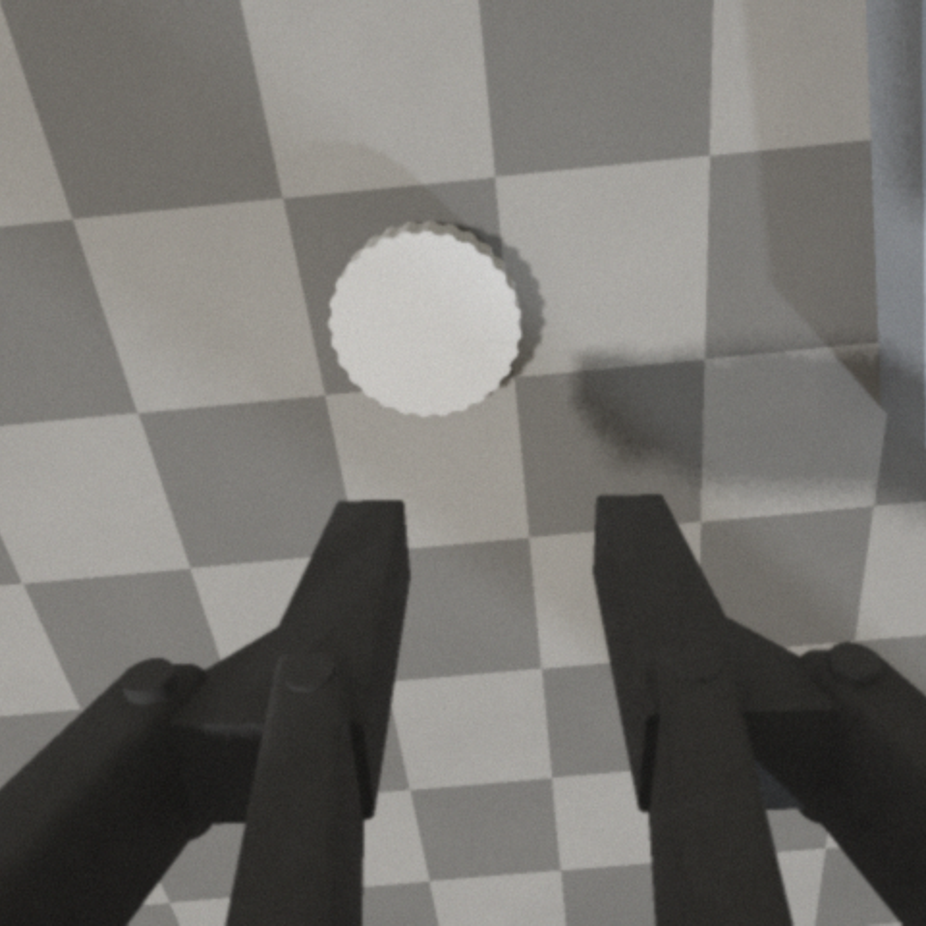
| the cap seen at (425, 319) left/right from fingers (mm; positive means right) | -15 |
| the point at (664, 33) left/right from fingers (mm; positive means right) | 32 |
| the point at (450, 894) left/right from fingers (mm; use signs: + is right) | -17 |
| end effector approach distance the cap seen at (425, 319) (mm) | 66 |
